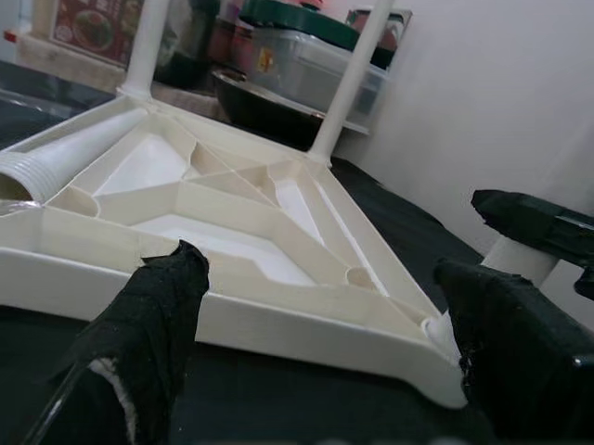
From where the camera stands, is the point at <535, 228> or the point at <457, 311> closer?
point at <457, 311>
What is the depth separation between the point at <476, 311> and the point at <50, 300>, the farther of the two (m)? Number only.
0.066
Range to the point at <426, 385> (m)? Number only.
0.205
